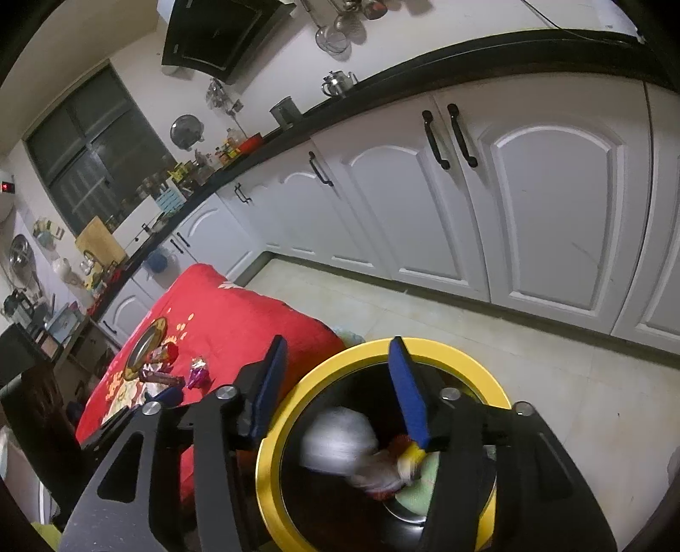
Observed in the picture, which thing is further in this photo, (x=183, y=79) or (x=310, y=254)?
(x=183, y=79)

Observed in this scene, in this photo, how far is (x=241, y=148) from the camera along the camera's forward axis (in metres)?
1.095

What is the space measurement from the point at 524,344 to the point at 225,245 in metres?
1.764

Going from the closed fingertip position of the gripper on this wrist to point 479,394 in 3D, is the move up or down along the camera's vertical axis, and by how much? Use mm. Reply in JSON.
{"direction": "down", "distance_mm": 68}

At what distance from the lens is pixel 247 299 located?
15.89 inches

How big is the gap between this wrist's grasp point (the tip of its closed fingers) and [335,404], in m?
0.215

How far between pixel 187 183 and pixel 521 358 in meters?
2.392

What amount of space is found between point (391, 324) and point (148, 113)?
253.8cm

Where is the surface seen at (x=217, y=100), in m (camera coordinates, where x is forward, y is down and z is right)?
(1.628, -1.485, -1.005)

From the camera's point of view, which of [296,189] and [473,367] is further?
[296,189]

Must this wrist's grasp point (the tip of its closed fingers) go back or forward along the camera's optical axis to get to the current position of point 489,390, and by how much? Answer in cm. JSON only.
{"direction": "forward", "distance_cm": 5.2}

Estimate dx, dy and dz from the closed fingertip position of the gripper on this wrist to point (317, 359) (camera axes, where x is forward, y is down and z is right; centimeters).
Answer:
(18.0, 6.2, -2.7)

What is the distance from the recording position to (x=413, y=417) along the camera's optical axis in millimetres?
80

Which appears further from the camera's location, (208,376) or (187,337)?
(187,337)

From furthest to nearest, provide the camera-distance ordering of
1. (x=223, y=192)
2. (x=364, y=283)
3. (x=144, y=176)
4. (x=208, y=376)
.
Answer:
(x=144, y=176), (x=223, y=192), (x=364, y=283), (x=208, y=376)

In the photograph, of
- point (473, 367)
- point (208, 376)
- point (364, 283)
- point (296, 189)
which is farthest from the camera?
point (364, 283)

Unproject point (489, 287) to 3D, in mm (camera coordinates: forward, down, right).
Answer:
(629, 24, 415)

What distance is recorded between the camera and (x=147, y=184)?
1.689 meters

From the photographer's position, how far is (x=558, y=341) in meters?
0.532

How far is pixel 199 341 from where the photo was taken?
1.268 feet

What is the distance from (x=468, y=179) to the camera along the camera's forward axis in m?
0.443

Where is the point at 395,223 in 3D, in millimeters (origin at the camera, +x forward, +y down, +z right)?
(715, -154, 163)

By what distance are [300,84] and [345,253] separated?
97.9 cm

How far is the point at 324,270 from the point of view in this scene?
1.441 meters

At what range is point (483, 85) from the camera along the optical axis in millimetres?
275

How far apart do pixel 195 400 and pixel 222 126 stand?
2.372 metres

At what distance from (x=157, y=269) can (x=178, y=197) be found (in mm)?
803
